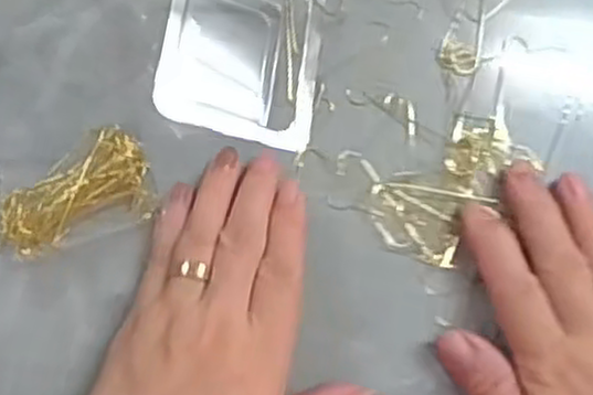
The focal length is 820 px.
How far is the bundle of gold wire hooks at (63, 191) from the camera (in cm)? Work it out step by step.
Edges: (0, 225), (150, 169)
Physical size ≈ 7.6 cm
Size in pixels = √((150 − 0)² + (225 − 169)²) = 160 px
Distance = focal length × physical size / size in pixels = 820 × 7.6 / 160 = 39.0 cm
